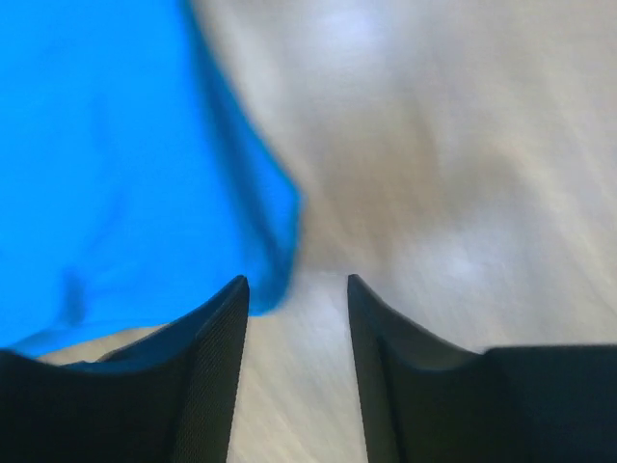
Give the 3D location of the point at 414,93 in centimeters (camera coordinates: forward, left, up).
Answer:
(16.1, -4.4, 6.0)

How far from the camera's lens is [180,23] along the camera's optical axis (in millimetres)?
154

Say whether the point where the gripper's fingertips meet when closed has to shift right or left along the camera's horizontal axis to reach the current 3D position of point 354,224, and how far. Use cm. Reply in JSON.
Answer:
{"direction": "right", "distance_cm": 2.6}

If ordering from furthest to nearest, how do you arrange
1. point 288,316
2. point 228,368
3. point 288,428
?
point 288,428 → point 288,316 → point 228,368

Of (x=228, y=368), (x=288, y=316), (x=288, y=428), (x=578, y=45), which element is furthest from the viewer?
(x=288, y=428)

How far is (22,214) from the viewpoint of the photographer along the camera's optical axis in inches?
7.30

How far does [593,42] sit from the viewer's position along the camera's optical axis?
5.67 inches

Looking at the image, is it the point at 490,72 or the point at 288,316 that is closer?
the point at 490,72

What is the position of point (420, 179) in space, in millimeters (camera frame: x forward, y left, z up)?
(171, -50, 24)

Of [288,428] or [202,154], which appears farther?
[288,428]

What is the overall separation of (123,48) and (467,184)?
0.160 m

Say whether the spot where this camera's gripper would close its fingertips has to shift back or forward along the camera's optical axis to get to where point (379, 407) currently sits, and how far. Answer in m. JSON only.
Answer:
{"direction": "back", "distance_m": 0.064}

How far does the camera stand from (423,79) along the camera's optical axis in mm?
159

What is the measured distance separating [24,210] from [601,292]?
274mm

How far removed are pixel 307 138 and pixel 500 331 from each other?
0.131 meters

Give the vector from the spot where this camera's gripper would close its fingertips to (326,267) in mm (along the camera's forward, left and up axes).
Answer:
(43, -13, 2)

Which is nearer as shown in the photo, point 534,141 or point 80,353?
point 534,141

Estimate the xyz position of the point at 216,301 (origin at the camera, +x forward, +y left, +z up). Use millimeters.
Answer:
(117, 29, -21)

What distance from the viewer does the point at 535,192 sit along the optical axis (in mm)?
163

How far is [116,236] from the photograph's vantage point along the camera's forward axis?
0.613ft

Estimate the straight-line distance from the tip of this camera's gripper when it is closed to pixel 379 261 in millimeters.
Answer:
54

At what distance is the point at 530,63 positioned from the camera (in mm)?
150

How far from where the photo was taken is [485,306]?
0.182m

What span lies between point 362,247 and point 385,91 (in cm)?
7.2

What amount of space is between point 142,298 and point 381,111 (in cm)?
15.0

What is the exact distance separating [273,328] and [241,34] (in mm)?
146

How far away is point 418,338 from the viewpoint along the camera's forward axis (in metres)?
0.086
